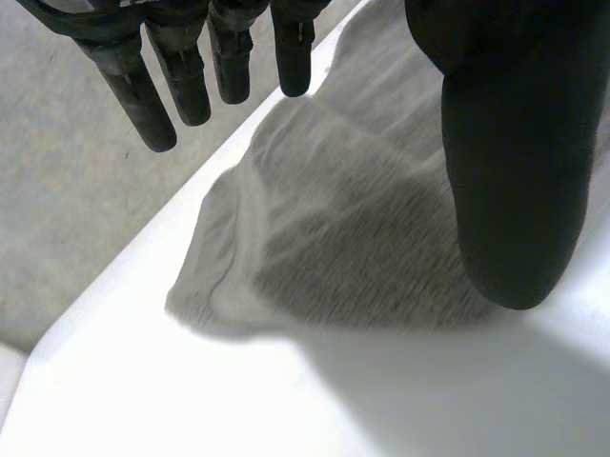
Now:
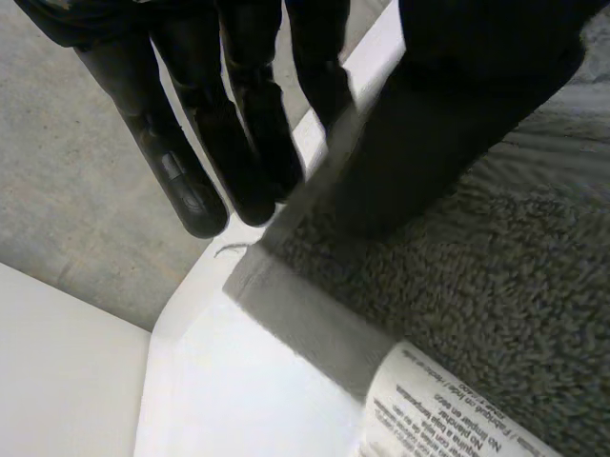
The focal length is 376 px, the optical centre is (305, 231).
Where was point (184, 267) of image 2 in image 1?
[67, 299]
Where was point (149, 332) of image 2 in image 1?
[26, 356]
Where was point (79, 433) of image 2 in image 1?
out of view
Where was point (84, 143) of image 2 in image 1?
out of view
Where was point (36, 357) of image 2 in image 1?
out of view
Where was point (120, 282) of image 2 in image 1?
[3, 311]
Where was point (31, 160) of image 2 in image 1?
out of view
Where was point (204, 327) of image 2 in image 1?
[69, 353]
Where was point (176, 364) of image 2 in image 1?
[42, 382]
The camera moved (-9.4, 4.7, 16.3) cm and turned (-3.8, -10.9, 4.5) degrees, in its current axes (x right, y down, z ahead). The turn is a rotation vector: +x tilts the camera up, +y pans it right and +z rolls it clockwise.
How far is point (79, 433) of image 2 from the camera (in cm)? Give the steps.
Match in image 1: out of view, so can't triangulate
Depth ≈ 32.4 cm
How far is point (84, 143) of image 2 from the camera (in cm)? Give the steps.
Match in image 1: out of view, so can't triangulate
Depth ≈ 45.6 cm
